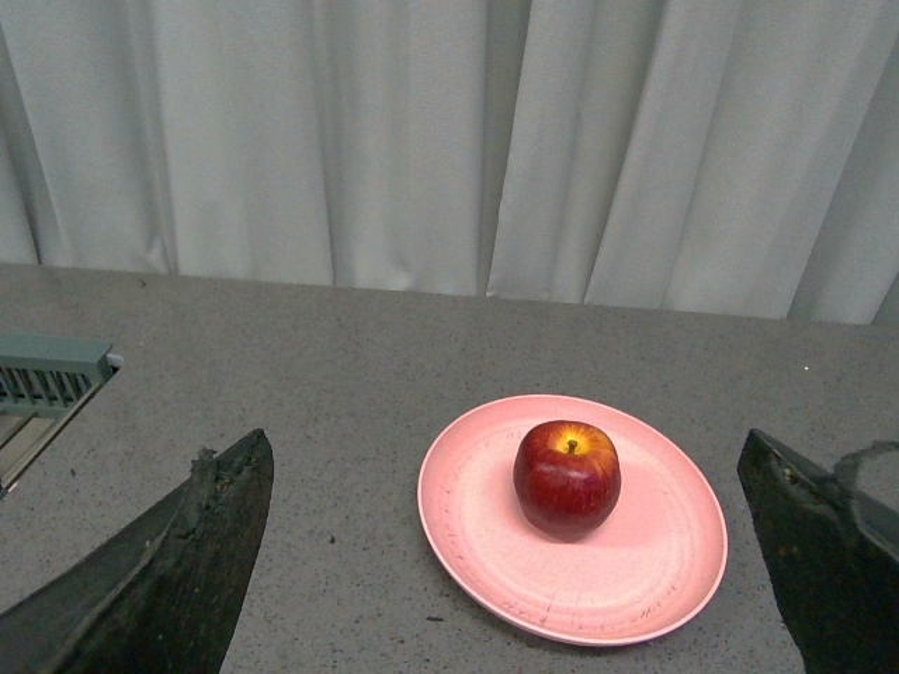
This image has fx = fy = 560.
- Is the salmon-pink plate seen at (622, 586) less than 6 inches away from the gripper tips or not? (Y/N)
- N
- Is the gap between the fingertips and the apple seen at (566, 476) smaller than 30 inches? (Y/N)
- Y
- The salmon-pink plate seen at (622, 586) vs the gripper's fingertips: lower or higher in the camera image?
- lower
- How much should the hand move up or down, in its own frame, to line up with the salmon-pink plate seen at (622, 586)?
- 10.6 inches down
